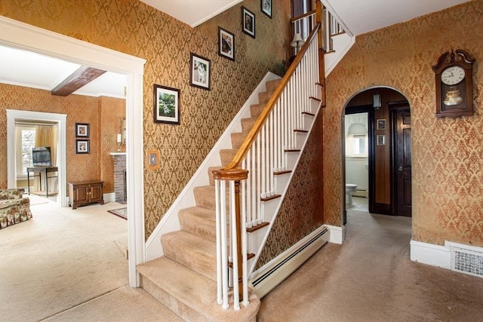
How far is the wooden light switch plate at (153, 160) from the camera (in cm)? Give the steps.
Edges: (152, 150), (152, 170)
Actual size ≈ 19.4 cm
Size in the image = 170 - 150 = 20 px
Focal length ≈ 250 px
Distance = focal length · actual size / size in the image = 250 · 19.4 / 20 = 242.5 cm
